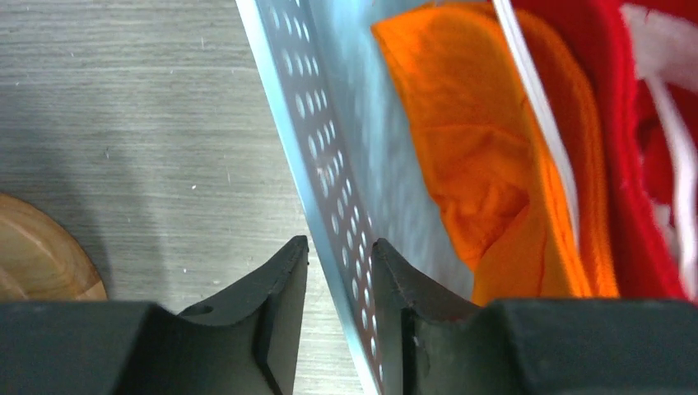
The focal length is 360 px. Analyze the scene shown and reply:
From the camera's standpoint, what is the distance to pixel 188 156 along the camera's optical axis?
205 mm

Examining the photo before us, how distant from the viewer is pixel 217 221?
8.53 inches

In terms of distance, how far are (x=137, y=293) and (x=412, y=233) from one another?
186 millimetres

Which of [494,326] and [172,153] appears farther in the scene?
[172,153]

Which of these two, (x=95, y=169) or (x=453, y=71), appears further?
(x=95, y=169)

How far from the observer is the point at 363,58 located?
0.180 meters

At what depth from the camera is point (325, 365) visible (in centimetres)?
24.6

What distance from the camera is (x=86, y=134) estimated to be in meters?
0.205

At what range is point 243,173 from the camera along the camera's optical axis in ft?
0.676

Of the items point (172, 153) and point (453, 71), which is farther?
point (172, 153)

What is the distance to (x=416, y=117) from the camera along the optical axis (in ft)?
0.549

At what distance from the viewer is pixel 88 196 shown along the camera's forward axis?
0.217 m

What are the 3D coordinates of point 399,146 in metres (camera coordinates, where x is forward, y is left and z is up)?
(0.192, -0.030, 0.030)

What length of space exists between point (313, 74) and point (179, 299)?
175 millimetres

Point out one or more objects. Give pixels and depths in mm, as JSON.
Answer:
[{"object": "orange hat", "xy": [469, 148], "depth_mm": 159}, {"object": "red hat", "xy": [634, 164], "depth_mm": 65}]

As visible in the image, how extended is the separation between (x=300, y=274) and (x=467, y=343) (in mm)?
91

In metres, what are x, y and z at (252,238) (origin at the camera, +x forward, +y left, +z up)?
(0.219, 0.057, -0.022)

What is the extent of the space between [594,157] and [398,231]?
0.138 m
